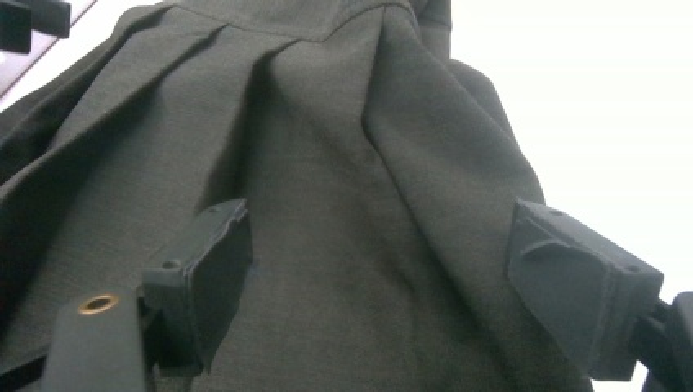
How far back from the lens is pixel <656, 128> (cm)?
I'd say 18.3 cm.
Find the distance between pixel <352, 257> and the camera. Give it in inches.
6.1 in from the camera.
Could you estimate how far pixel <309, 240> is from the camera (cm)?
The depth is 16.4 cm.
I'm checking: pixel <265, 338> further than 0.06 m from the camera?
Yes.
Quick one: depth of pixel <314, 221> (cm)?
That's 16.7 cm.
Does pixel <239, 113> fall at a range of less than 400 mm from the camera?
Yes.
